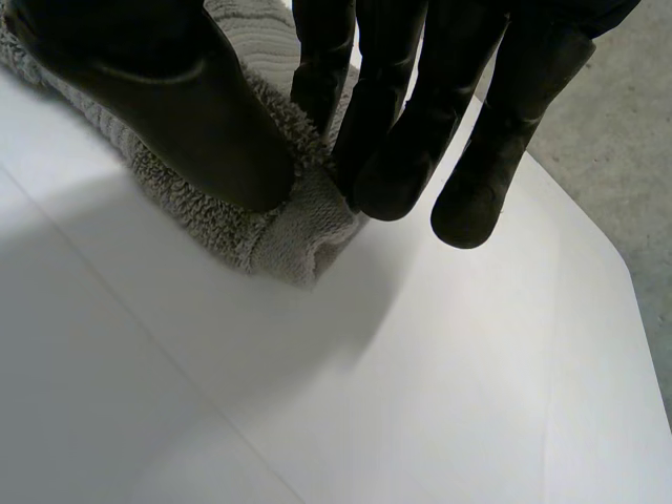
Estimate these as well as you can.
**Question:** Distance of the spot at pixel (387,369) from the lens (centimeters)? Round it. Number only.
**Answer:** 15

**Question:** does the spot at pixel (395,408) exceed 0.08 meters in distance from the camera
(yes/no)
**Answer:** yes

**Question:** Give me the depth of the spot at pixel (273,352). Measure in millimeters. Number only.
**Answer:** 125

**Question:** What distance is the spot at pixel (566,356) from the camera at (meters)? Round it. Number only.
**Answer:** 0.24

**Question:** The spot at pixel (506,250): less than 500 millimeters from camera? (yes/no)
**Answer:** yes

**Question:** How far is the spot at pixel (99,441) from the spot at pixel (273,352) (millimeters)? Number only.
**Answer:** 50

